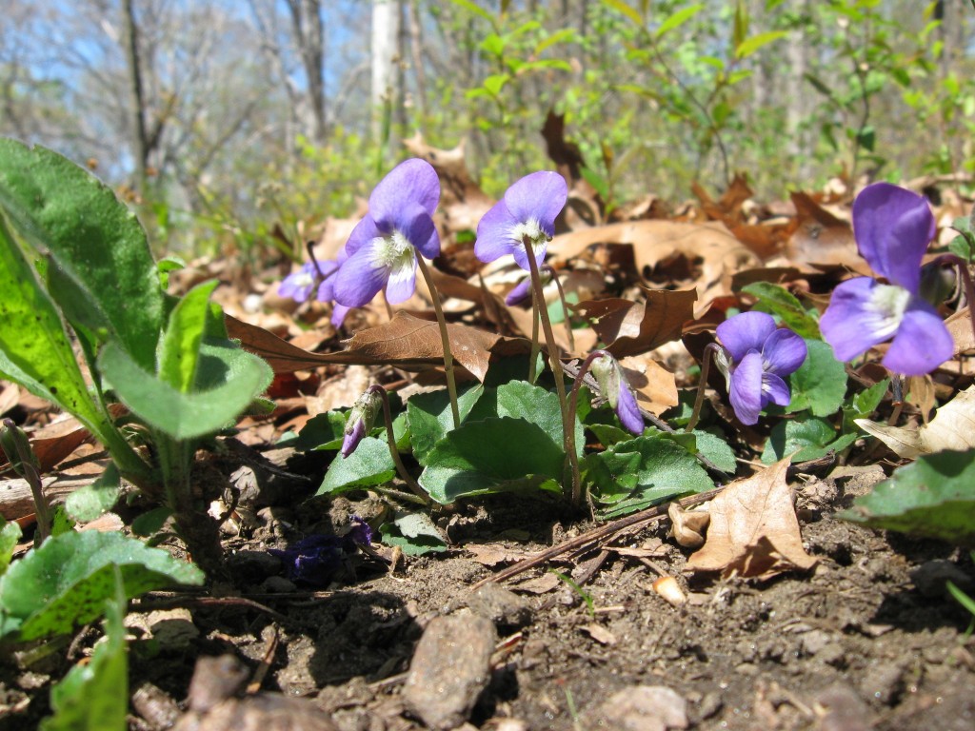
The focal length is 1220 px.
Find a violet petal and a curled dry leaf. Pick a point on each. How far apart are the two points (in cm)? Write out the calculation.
Violet petal: at (893, 232), depth ≈ 17.2 cm
Curled dry leaf: at (387, 347), depth ≈ 25.5 cm
Gap in the image plane ≈ 8.0 cm
Depth gap = 25.5 − 17.2 = 8.3 cm
Total distance = √(gap in the image plane² + depth gap²) = √(8.0² + 8.3²) = 11.5 cm
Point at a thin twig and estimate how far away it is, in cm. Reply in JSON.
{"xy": [598, 536], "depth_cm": 21.9}
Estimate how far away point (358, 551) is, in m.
0.231
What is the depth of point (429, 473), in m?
0.230
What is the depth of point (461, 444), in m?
0.227
